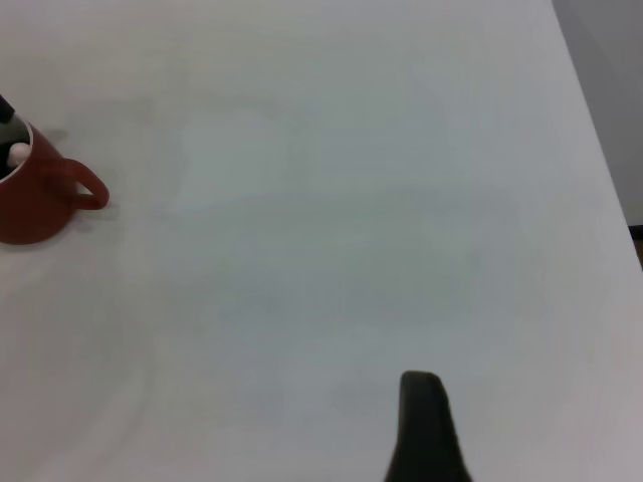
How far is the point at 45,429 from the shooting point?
469 millimetres

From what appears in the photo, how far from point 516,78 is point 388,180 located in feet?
0.587

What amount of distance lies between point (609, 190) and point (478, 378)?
21.8 cm

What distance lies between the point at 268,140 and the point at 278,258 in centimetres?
13.0

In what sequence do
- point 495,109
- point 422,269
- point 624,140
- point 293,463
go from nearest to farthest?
1. point 293,463
2. point 422,269
3. point 495,109
4. point 624,140

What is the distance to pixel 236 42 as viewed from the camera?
654 millimetres

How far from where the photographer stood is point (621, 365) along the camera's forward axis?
1.562 feet

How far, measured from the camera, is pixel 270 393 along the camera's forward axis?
47.5cm

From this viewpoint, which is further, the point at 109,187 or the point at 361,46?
the point at 361,46

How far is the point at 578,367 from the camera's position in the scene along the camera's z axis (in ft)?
1.565

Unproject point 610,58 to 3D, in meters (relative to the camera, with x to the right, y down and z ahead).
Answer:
(0.388, -0.248, 0.813)

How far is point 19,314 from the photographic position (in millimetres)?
515

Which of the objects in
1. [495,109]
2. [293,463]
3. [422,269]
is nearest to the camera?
[293,463]

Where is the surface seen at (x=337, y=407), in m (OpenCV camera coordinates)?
(0.016, 0.123, 0.468)

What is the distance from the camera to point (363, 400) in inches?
18.51

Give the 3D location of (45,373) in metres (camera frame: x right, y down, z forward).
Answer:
(-0.214, 0.101, 0.489)

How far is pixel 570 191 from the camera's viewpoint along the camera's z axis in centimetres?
55.2

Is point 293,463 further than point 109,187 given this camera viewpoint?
No

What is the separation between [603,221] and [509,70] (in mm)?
186

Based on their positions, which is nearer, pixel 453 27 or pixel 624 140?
pixel 453 27

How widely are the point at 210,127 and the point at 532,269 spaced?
0.328m

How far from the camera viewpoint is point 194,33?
662mm

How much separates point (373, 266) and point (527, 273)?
129mm
